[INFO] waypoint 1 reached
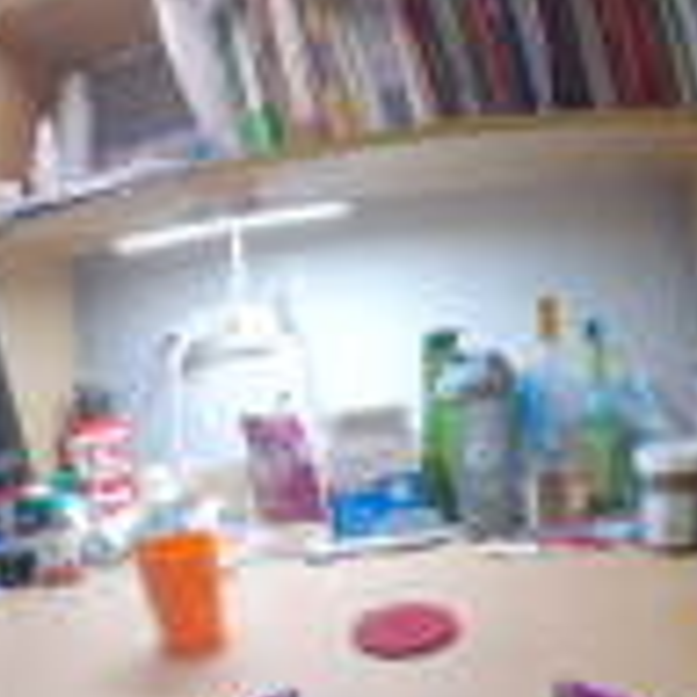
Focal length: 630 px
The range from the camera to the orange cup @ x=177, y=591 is 48.5 centimeters.
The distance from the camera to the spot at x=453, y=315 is 100.0 centimeters.
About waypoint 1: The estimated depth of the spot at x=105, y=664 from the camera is 48.4 centimeters.
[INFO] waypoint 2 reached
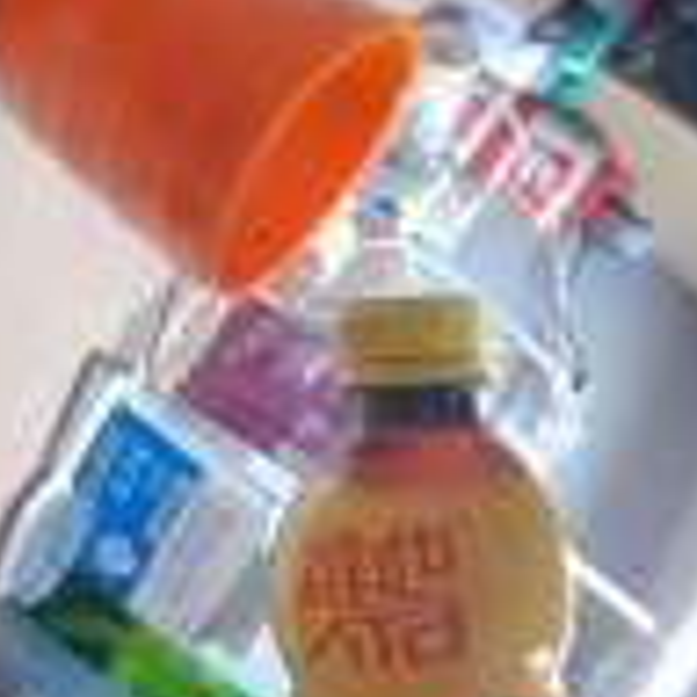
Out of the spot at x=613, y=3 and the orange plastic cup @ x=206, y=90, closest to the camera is the orange plastic cup @ x=206, y=90.
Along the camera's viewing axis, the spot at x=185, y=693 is 38.6 centimeters out.
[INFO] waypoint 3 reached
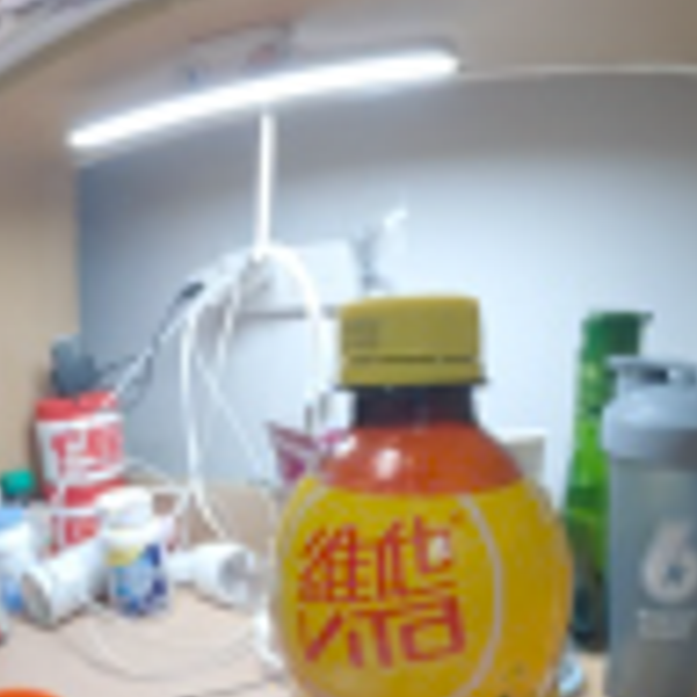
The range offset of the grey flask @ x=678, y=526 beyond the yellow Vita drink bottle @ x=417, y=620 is 21.2 centimeters.
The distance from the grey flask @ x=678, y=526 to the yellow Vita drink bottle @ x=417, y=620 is 27.5 centimeters.
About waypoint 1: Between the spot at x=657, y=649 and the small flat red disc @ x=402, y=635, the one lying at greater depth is the small flat red disc @ x=402, y=635.
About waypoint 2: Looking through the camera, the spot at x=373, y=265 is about 58.4 centimeters away.
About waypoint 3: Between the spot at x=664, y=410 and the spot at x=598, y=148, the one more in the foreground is the spot at x=664, y=410.
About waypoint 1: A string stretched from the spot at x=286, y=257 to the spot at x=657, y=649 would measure 83.8 centimeters.
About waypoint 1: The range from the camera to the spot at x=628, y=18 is 62.3 centimeters.
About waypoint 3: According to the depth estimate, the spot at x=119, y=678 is 39.7 centimeters from the camera.
